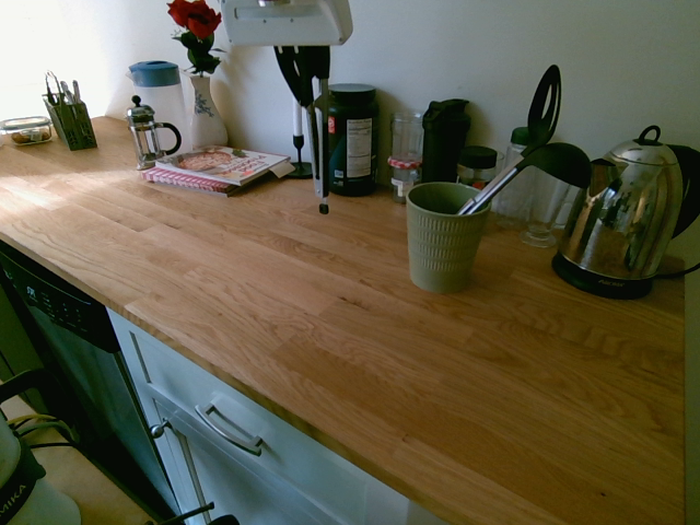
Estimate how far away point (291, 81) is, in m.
0.686
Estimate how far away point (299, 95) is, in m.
0.700
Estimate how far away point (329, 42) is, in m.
0.609
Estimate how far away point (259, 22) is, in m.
0.629
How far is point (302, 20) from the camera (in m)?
0.602
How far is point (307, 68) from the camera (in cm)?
67.7
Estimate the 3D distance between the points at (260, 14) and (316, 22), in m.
0.091
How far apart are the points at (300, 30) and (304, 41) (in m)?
0.015
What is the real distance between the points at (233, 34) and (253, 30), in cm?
3.9
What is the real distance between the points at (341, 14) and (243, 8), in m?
0.155
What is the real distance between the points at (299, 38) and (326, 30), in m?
0.048
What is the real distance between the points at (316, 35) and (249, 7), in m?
0.109
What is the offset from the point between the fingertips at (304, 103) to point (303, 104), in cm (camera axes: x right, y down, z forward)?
-0.1, 0.6, -1.1
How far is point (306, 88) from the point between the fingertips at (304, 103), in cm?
3.0
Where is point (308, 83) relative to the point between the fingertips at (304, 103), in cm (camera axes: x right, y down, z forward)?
0.9, -2.4, -2.3
